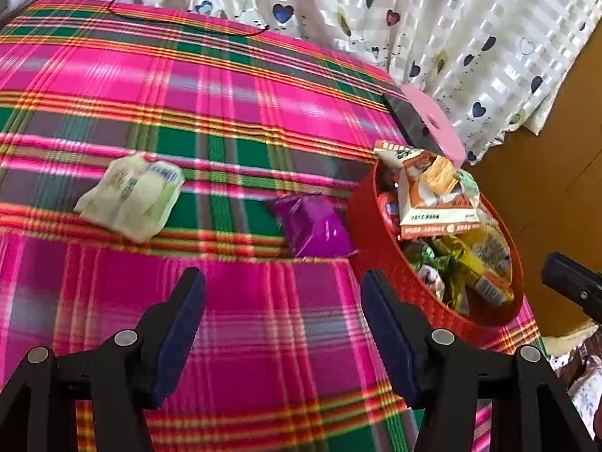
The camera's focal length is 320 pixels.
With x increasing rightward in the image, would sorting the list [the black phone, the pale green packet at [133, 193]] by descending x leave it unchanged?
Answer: yes
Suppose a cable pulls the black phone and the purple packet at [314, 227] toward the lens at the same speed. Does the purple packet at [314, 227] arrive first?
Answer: yes
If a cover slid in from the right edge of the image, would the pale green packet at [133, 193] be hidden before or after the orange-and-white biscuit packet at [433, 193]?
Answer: after
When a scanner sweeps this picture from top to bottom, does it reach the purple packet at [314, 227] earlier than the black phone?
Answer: no
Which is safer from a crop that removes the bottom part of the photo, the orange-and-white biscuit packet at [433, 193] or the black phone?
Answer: the black phone
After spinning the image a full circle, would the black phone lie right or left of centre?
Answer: right
